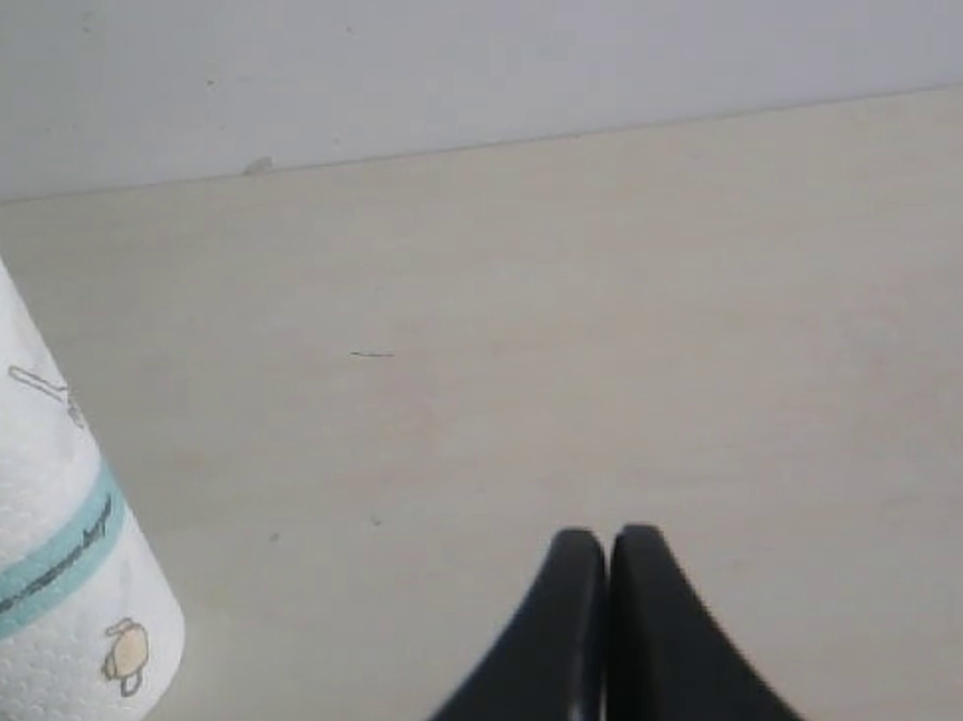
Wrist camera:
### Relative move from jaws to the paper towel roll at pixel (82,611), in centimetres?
left: 16; down: 11; forward: 15

